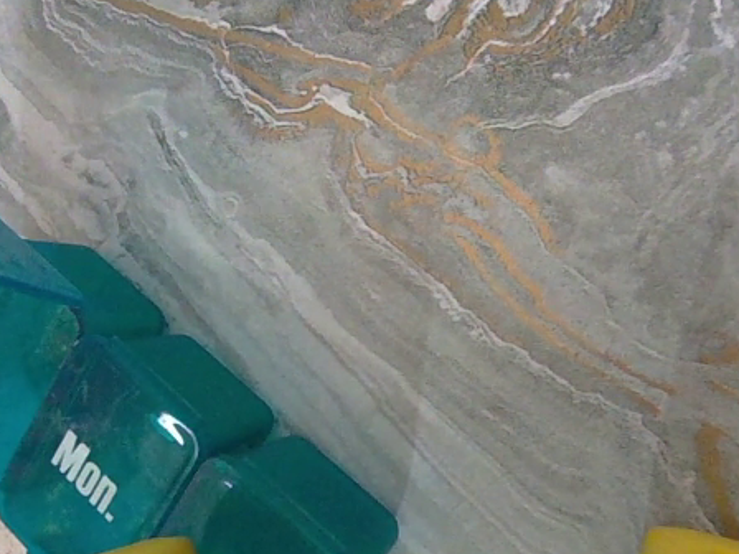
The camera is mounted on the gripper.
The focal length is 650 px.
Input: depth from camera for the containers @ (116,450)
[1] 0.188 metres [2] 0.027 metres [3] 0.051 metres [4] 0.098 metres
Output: 4
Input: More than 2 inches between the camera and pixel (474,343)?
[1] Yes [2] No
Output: 1
